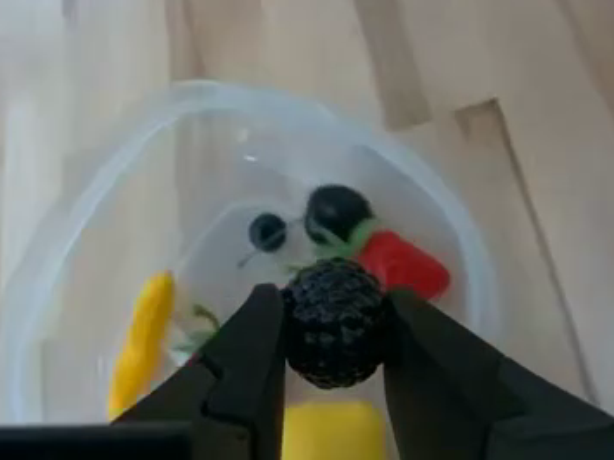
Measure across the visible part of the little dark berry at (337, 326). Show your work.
True size ≈ 2.3 cm
Edge pixels: (333, 258), (341, 387)
Size in the image = √((341 − 333)² + (387 − 258)²) = 129 px
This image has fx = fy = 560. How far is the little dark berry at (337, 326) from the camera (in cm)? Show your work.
Depth = focal length × true size ÷ size in the image = 560 × 2.3 ÷ 129 = 10.0 cm
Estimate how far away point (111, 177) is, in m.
0.287
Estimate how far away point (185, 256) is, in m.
0.251
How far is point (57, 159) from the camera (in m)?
0.308
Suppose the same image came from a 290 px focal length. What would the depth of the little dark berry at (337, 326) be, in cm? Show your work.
Depth = focal length × true size ÷ size in the image = 290 × 2.3 ÷ 129 = 5.2 cm
